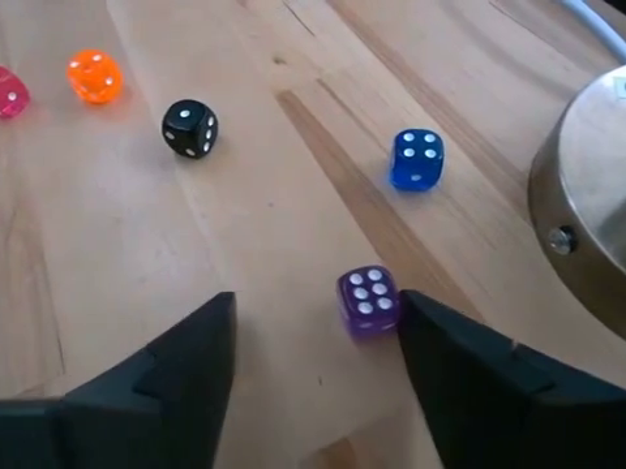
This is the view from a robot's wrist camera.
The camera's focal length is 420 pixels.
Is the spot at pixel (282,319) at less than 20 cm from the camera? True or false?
true
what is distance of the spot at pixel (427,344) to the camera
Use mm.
About 89 mm.
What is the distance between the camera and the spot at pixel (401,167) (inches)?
Depth: 5.1 in.
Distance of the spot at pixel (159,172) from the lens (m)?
That's 0.142 m.
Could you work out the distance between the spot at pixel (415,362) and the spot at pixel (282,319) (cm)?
That's roughly 3.7 cm.
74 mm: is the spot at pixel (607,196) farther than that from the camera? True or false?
true
